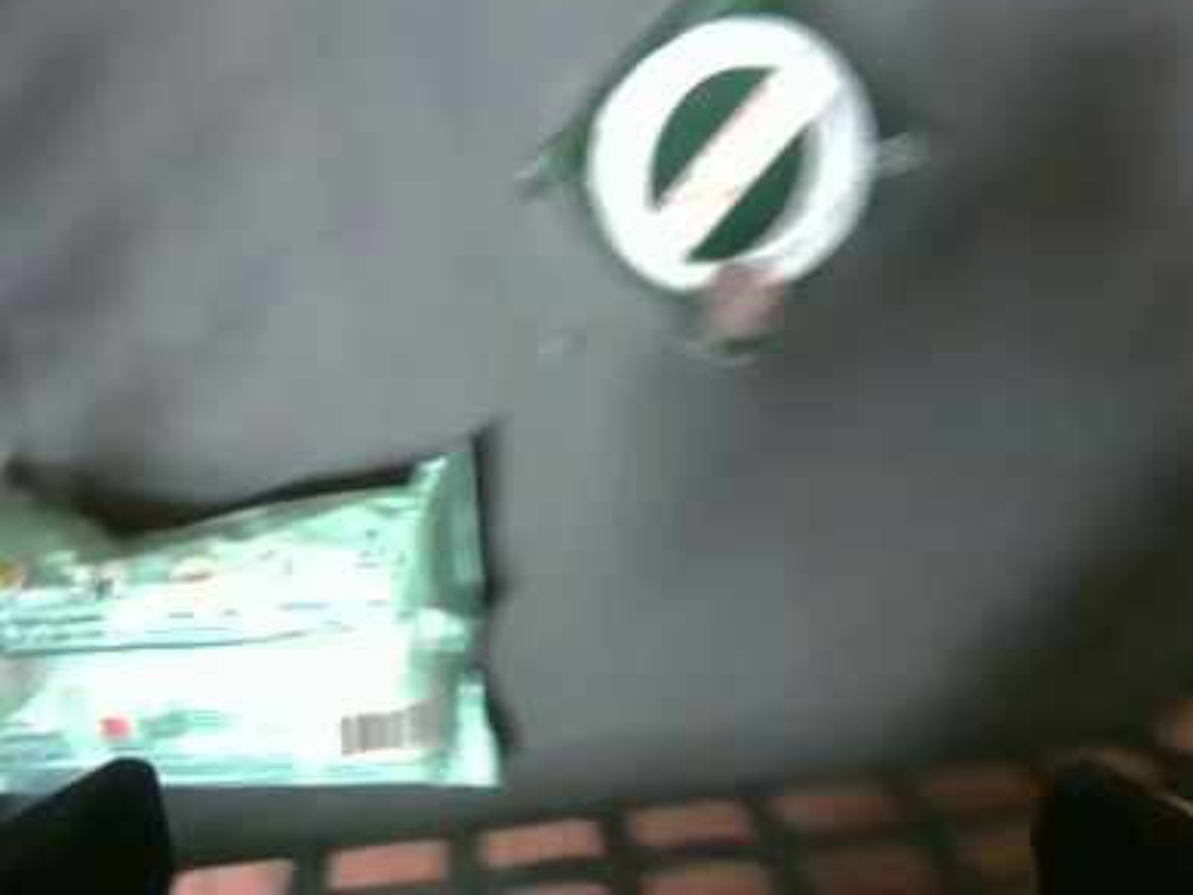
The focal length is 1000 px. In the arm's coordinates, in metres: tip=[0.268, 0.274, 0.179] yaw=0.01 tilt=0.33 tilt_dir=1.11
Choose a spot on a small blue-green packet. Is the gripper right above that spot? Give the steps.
Small blue-green packet: pixel (241, 647)
Going straight down, the gripper lands at: (492, 496)
Error right in the image ≈ -0.057 m
Error up in the image ≈ -0.028 m
Image right, in the arm's axes = (cos(yaw), sin(yaw)) = (cos(0.01), sin(0.01)) = (1.000, 0.010)
Image up, in the arm's axes = (-sin(yaw), cos(yaw)) = (-0.010, 1.000)
Move = error right × image right + error up × image up = -0.057 × (1.000, 0.010) + (-0.028) × (-0.010, 1.000) = (-0.057, -0.029) m
Target = tip + move = (0.268, 0.274) + (-0.057, -0.029) = (0.211, 0.245) m
Length of the move = √((-0.057)² + (-0.029)²) = 0.064 m
Lined up (within 0.02 m)? 0.064 ≥ 0.02, so no
